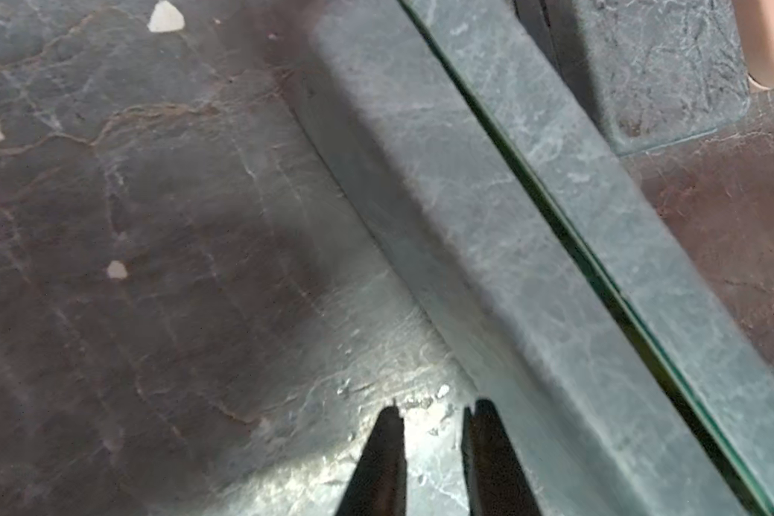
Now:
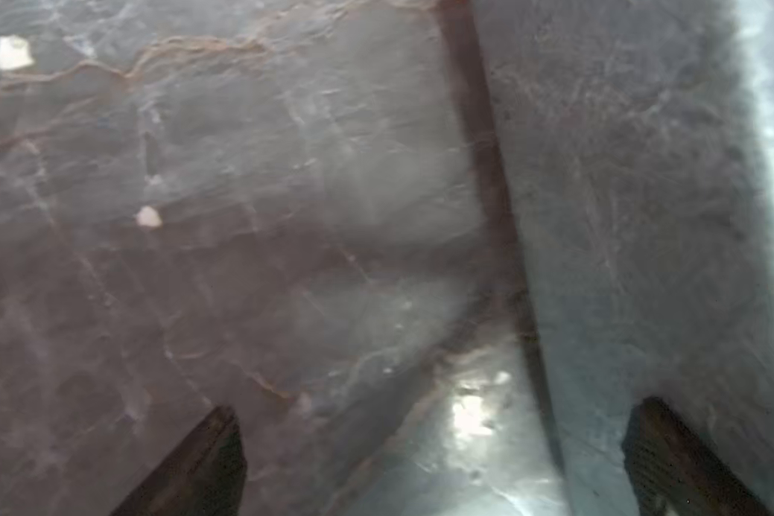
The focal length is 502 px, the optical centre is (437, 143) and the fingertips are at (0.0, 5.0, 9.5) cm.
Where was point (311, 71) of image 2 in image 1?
[261, 129]
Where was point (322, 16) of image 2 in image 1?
[270, 78]
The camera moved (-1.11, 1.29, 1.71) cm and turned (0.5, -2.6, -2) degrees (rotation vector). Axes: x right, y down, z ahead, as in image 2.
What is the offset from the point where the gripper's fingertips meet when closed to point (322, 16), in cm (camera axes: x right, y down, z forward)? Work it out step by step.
In image 1: (270, 78)
Lens distortion: small
Without the rotation = (270, 78) rotated by (-0.5, 2.6, 2) degrees = (297, 78)
Shift in y = 78 − 16 = 62 px
Pixels from centre = 78 − 143 = -65 px
Depth = (focal length × move down − pixels from centre × move ahead) ÷ shift = (502 × 1.29 − (-65) × 1.71) ÷ 62 = (647.58 − (-111.15)) ÷ 62 = 758.73 ÷ 62 = 12.2 cm
Right of the camera ≈ -2.8 cm
Down from the camera ≈ -2.9 cm
Offset = (right, down, depth) − fingertips = (-2.8, -2.9, 12.2) − (0.0, 5.0, 9.5) = (-2.8, -7.9, 2.7) cm
Is that point where the fingertips would close? no
